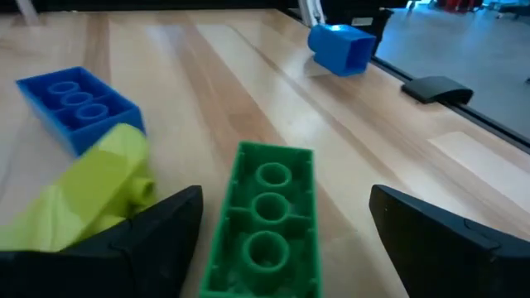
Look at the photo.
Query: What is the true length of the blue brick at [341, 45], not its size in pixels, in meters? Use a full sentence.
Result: Along its longest axis, the blue brick at [341, 45] measures 0.058 meters.
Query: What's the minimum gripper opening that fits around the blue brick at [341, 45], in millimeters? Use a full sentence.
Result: Width-wise, the blue brick at [341, 45] comes in at 41 millimeters.
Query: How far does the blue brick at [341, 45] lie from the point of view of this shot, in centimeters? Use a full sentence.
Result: The depth of the blue brick at [341, 45] is 21.8 centimeters.
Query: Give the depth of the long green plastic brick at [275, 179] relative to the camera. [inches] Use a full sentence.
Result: The long green plastic brick at [275, 179] has a depth from the camera of 3.9 inches.
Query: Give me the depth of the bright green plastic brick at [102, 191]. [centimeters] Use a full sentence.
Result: The bright green plastic brick at [102, 191] is at a depth of 7.6 centimeters.
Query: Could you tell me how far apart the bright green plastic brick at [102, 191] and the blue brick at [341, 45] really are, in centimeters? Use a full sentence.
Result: distance from the bright green plastic brick at [102, 191] to the blue brick at [341, 45] is roughly 20.3 centimeters
